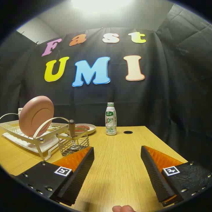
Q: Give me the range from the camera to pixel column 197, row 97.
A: 399mm
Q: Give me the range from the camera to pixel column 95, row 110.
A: 763mm
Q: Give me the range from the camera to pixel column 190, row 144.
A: 403mm
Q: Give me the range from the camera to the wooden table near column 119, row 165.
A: 212mm
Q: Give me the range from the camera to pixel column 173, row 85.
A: 630mm
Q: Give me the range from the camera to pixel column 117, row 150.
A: 309mm
